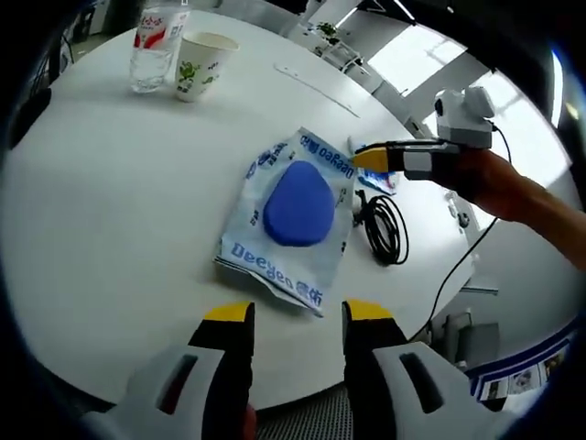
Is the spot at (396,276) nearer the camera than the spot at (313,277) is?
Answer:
No.
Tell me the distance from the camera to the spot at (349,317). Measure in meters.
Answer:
0.09 meters.
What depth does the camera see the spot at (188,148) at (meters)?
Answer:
0.15 meters.
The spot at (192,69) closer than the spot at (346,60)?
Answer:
Yes.
